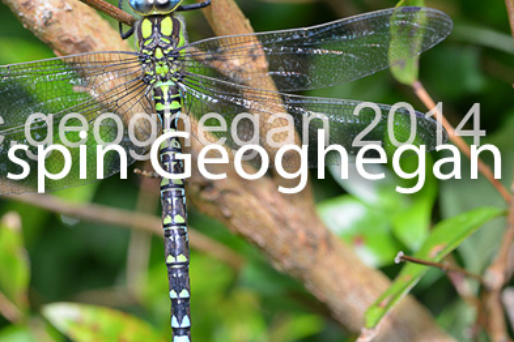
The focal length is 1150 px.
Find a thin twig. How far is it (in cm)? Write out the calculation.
Location: (461, 141)
Opposite edges: (413, 84), (509, 201)
Size in pixels = √((509 - 413)² + (201 - 84)²) = 151 px
Physical size ≈ 2.5 cm
Depth = focal length × physical size / size in pixels = 1150 × 2.5 / 151 = 19.0 cm
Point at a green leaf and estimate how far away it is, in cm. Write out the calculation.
Location: (429, 253)
Opposite edges: (359, 340), (480, 208)
Size in pixels = √((480 - 359)² + (340 - 208)²) = 179 px
Physical size ≈ 2.8 cm
Depth = focal length × physical size / size in pixels = 1150 × 2.8 / 179 = 18.0 cm
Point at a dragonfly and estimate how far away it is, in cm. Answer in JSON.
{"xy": [161, 101], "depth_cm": 21.9}
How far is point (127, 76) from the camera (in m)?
0.214
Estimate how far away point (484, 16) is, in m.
0.229
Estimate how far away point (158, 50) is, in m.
0.218
